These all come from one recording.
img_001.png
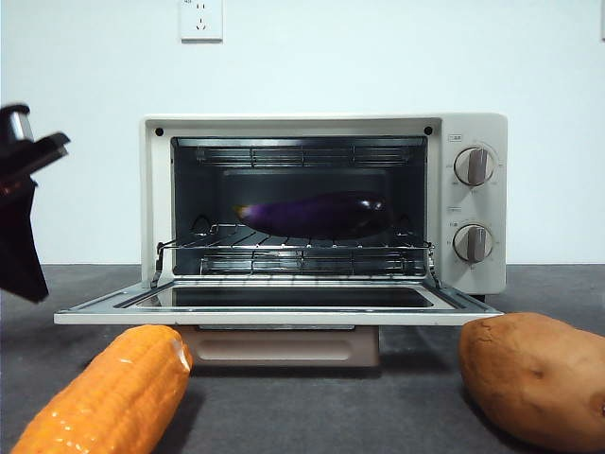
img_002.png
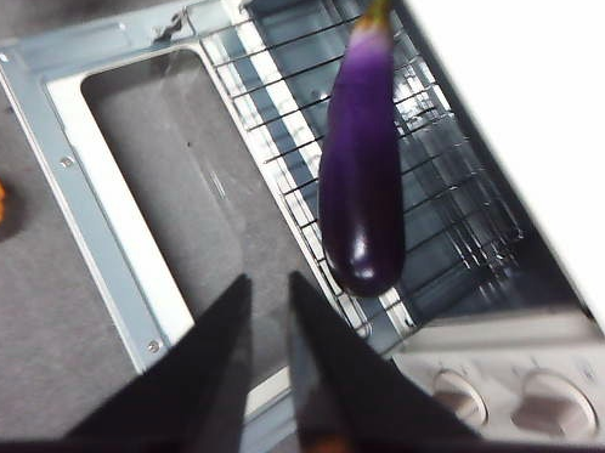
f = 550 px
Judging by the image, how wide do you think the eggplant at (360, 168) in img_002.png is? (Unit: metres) about 0.045 m
